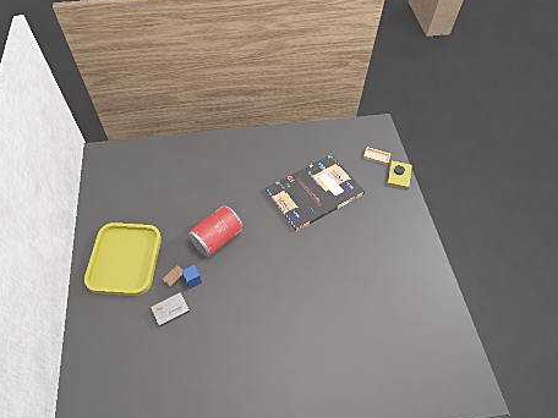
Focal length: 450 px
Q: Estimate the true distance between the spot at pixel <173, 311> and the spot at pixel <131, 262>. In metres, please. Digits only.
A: 0.166
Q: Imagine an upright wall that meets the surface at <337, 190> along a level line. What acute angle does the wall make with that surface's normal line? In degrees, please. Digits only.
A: 0
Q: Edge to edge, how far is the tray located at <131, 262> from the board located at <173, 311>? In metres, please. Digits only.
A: 0.043
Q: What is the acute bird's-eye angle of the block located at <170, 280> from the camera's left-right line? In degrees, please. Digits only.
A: 50
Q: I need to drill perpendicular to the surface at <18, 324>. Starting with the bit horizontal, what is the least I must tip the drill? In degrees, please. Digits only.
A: 0
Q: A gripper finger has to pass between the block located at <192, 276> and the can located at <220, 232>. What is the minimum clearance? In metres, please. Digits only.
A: 0.040
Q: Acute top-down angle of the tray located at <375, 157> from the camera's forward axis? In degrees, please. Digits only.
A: 73
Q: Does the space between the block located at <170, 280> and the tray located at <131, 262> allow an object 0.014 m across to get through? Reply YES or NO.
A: YES
